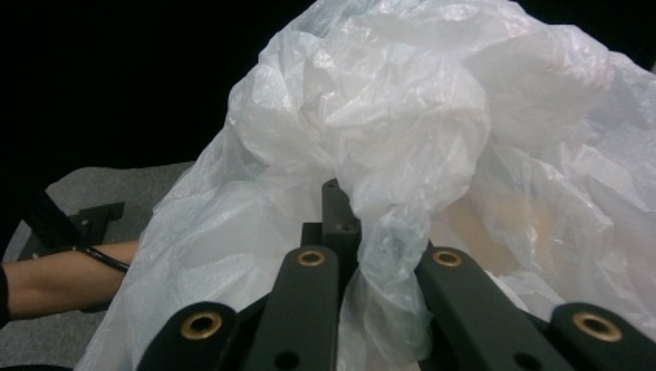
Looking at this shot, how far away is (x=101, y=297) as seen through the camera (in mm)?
444

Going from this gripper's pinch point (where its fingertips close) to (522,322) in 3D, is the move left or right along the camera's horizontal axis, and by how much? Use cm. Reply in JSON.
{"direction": "right", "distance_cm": 2.5}

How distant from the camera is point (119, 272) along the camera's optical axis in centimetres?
43.7

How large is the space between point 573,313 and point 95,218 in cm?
181.6

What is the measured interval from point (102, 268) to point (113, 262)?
1.7cm

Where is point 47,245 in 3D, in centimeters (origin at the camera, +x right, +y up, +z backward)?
(-110.8, -23.3, -132.1)

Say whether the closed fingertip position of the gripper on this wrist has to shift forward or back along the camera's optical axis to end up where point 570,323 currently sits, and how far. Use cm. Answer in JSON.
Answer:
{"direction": "back", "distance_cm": 5.4}

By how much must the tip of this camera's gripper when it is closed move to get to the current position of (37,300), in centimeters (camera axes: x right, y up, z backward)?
(-37.6, -13.7, -31.2)

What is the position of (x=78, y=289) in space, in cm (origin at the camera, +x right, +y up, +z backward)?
(-32.4, -13.5, -43.4)

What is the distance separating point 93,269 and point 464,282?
50.1 cm

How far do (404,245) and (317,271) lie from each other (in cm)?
2.2

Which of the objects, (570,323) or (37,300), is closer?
(570,323)

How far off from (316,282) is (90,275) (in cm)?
48.6

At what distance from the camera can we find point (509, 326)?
2.23 inches

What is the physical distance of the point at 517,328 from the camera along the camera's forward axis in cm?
5.6

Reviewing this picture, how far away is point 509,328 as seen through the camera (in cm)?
5.6

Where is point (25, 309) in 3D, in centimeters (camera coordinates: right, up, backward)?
(-38.0, -15.6, -42.2)

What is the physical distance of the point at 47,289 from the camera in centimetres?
42.7

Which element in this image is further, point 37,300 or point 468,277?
point 37,300

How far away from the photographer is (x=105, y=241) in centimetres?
141.4

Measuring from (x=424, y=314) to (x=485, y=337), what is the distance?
0.02 m

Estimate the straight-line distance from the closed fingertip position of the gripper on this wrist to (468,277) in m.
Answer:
0.05

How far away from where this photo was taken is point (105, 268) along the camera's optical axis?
435 mm

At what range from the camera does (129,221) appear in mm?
1488
